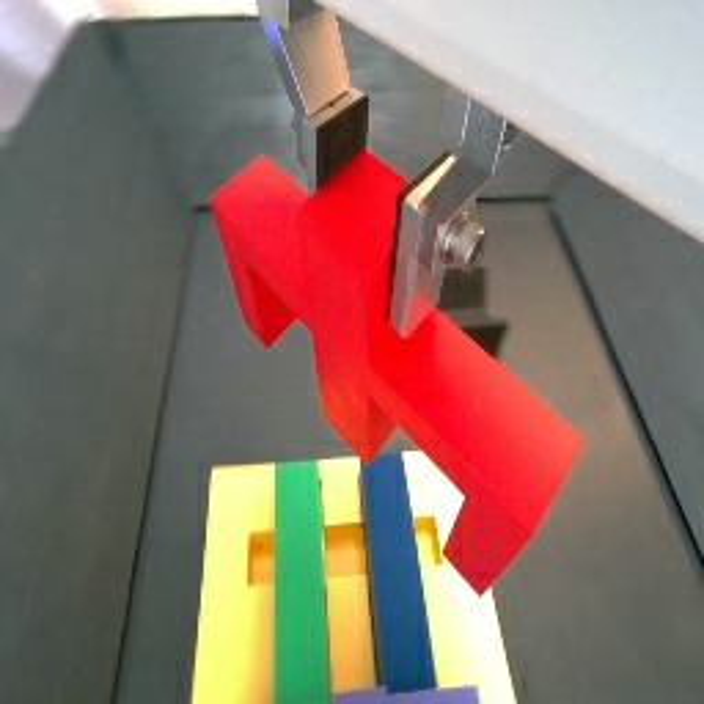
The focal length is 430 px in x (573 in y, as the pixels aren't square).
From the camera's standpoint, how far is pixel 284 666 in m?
0.289

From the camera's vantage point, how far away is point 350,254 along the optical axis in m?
0.123

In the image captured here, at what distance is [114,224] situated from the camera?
505mm

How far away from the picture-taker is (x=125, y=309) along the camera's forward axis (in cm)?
47.7

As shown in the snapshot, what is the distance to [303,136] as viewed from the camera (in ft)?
0.422

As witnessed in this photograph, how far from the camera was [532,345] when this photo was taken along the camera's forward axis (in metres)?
0.529

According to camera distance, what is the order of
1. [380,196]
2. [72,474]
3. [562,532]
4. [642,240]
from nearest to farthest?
[380,196], [72,474], [562,532], [642,240]

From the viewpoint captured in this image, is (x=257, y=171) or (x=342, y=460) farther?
(x=342, y=460)

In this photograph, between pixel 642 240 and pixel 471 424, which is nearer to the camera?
pixel 471 424

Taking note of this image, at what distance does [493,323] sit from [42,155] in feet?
1.668

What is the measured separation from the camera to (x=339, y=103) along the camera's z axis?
128 millimetres

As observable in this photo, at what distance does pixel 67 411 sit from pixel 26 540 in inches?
3.56

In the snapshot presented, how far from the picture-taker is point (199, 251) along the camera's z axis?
23.71 inches

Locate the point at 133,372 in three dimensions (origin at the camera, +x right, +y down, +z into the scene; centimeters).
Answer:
(-22.4, 1.4, 45.6)

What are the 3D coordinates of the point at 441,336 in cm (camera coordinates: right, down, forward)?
(3.3, -0.5, 14.7)

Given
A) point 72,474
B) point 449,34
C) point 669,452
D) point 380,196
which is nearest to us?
point 449,34

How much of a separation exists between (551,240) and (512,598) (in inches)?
15.77

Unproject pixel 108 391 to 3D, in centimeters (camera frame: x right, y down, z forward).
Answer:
(-23.5, 2.8, 42.8)

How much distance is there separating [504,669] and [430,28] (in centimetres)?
34.2

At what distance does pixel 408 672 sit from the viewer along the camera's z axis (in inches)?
11.41

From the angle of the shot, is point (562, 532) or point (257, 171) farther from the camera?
point (562, 532)

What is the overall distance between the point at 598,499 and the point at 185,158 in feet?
2.040

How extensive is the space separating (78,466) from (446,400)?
36.9 cm
